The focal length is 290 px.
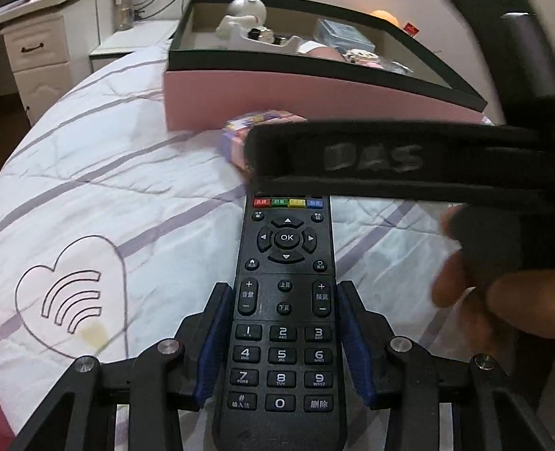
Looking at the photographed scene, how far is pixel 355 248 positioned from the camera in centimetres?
15.3

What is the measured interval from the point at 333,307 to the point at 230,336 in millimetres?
38

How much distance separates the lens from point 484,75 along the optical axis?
4.232 feet

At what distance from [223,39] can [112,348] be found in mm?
269

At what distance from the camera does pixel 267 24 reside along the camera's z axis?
0.324m

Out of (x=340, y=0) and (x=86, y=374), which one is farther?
(x=340, y=0)

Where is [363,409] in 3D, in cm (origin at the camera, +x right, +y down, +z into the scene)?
(3.6, 7.8, 10.3)

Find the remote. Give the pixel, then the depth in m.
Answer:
[282,320], 0.098 m

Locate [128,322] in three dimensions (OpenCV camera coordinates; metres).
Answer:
(-0.063, 0.041, 0.107)

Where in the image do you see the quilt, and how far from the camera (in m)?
(107, 187), 0.144 m

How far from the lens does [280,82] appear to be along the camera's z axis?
6.81 inches

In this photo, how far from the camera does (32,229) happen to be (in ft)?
0.386

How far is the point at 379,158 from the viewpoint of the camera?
0.220ft

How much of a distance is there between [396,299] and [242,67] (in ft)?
0.528

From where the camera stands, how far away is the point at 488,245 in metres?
0.070

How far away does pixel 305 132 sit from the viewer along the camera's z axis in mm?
72

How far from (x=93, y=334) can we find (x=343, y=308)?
102 millimetres

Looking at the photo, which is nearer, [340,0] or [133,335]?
[133,335]

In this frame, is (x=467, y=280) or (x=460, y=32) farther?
(x=460, y=32)
